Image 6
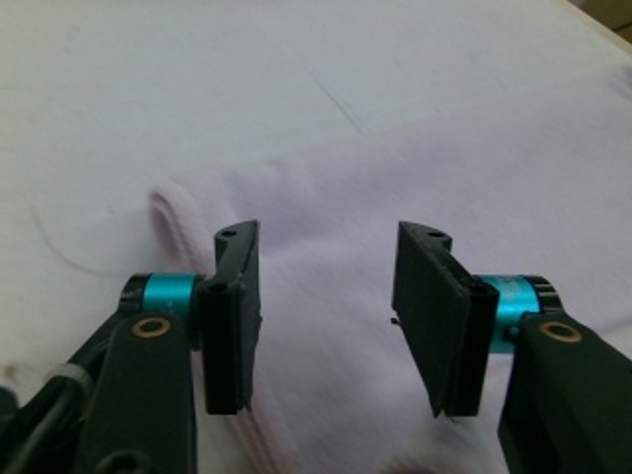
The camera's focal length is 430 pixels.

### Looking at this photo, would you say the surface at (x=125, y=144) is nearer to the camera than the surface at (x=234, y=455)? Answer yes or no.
No.

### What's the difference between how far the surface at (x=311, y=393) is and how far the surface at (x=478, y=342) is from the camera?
3.5 centimetres.

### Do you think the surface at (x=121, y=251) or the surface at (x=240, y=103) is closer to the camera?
The surface at (x=121, y=251).

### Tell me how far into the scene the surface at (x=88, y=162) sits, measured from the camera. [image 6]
15.4 centimetres.

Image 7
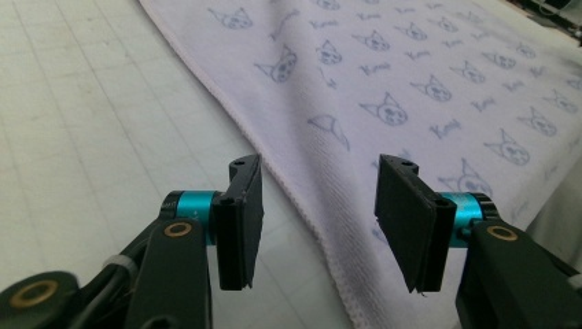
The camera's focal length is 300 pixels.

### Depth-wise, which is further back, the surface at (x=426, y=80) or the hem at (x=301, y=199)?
The surface at (x=426, y=80).

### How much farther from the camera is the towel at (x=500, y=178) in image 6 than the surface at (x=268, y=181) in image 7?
8.6 centimetres.

